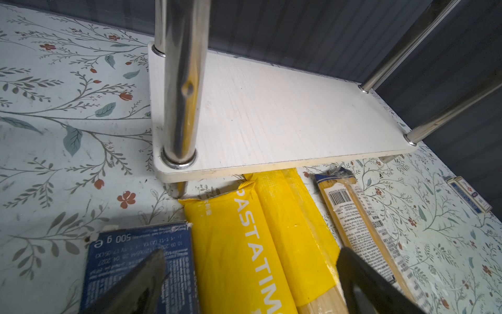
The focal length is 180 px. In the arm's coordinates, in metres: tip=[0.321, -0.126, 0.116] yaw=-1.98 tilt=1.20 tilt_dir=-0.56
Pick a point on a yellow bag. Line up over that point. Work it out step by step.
Yellow bag: at (241, 279)
Where the gripper would land: (220, 278)
Error right in the image ~ 0.019 m
Error up in the image ~ -0.001 m
Image right, in the arm's axes = (cos(yaw), sin(yaw)) = (cos(-1.98), sin(-1.98)) = (-0.398, -0.917)
Image up, in the arm's axes = (-sin(yaw), cos(yaw)) = (0.917, -0.398)
Move = error right * image right + error up * image up = 0.019 * (-0.398, -0.917) + (-0.001) * (0.917, -0.398) = (-0.008, -0.017) m
Target = tip + move = (0.321, -0.126) + (-0.008, -0.017) = (0.313, -0.143) m
Distance to move = sqrt((-0.008)**2 + (-0.017)**2) = 0.019 m
Lined up before the move (within 0.02 m)? 0.019 < 0.02, so yes
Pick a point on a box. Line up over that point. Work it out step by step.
Box: at (121, 247)
Where the gripper would land: (220, 278)
Error right in the image ~ -0.079 m
Error up in the image ~ 0.014 m
Image right, in the arm's axes = (cos(yaw), sin(yaw)) = (cos(-1.98), sin(-1.98)) = (-0.398, -0.917)
Image up, in the arm's axes = (-sin(yaw), cos(yaw)) = (0.917, -0.398)
Move = error right * image right + error up * image up = -0.079 * (-0.398, -0.917) + 0.014 * (0.917, -0.398) = (0.044, 0.067) m
Target = tip + move = (0.321, -0.126) + (0.044, 0.067) = (0.365, -0.059) m
Distance to move = sqrt(0.044**2 + 0.067**2) = 0.080 m
Lined up before the move (within 0.02 m)? 0.080 >= 0.02, so no
